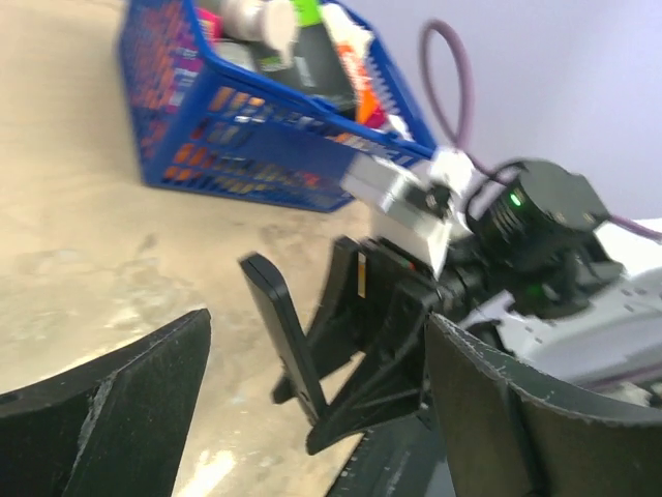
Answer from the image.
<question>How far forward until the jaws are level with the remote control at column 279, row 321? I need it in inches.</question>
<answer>around 0.8 inches</answer>
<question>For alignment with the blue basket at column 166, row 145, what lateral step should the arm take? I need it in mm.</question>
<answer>left 165 millimetres</answer>
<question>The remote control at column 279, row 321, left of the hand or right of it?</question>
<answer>left</answer>
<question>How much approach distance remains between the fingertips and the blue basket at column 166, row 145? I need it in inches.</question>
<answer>around 10.8 inches</answer>
